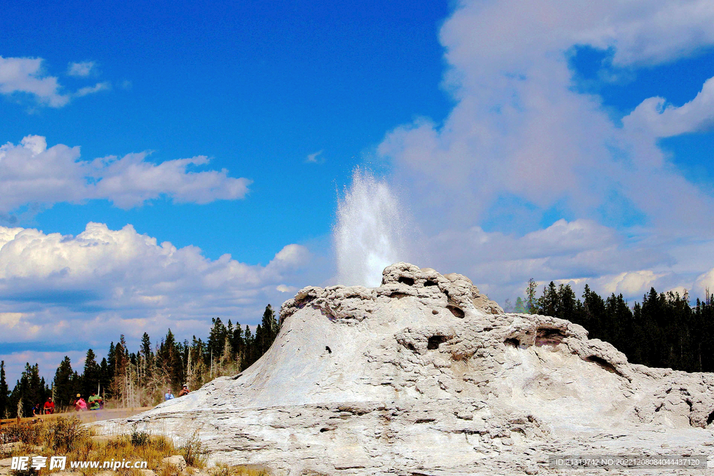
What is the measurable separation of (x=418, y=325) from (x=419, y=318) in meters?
0.79

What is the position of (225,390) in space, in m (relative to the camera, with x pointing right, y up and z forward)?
(-4.20, -4.89, 18.55)

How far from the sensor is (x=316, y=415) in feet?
51.1

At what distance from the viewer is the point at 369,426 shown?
15.3 meters

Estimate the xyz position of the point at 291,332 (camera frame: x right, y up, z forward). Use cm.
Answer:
(-217, -312, 1909)

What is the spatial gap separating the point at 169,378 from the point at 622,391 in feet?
176

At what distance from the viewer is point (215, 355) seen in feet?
246

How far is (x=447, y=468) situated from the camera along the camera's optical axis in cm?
1391

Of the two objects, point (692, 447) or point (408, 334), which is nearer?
point (692, 447)

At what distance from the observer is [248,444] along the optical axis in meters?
15.1

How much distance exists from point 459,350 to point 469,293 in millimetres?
3337

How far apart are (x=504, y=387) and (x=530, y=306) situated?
192ft

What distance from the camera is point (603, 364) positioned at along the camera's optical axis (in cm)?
1708

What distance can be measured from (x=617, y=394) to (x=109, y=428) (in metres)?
14.3

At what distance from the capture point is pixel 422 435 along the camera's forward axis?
49.0 ft

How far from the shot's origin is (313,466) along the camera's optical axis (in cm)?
1448

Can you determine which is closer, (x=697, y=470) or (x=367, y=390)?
(x=697, y=470)

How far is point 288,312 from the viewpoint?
20312mm

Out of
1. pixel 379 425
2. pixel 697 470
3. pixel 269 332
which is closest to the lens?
pixel 697 470

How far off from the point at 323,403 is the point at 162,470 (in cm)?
448

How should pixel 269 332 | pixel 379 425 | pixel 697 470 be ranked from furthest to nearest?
pixel 269 332, pixel 379 425, pixel 697 470

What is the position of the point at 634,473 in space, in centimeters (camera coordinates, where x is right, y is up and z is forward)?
(624, -531, 1305)

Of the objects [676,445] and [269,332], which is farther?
[269,332]
